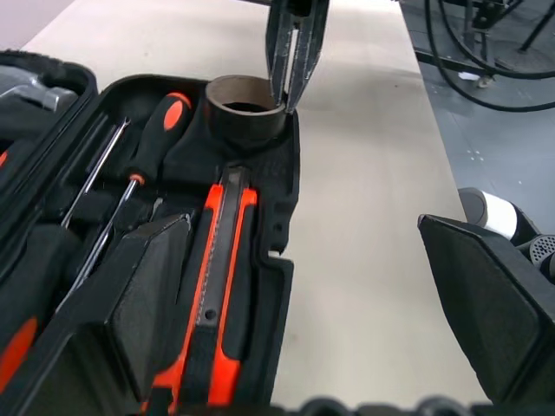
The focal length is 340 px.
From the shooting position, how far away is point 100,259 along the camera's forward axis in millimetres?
173

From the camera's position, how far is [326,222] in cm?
21.6

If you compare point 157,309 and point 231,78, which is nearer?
point 157,309

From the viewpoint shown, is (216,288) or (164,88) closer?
(216,288)

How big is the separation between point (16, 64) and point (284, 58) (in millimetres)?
206

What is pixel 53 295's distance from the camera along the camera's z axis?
0.156 metres

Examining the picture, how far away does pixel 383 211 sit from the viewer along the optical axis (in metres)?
0.226

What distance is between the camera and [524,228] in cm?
38.1

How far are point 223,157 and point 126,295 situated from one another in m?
0.161

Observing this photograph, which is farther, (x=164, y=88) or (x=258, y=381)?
(x=164, y=88)

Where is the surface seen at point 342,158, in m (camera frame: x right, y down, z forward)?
(0.048, -0.038, 0.254)

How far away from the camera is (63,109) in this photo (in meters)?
0.228

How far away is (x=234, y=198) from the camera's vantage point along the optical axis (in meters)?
0.197

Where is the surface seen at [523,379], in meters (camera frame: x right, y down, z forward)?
(0.045, 0.031, 0.062)

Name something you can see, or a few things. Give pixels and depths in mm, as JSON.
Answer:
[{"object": "utility knife", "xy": [218, 286], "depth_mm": 160}]

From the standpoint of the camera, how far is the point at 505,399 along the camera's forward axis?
6.5 centimetres

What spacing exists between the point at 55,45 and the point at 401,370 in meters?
0.383

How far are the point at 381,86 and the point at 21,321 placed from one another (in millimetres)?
321
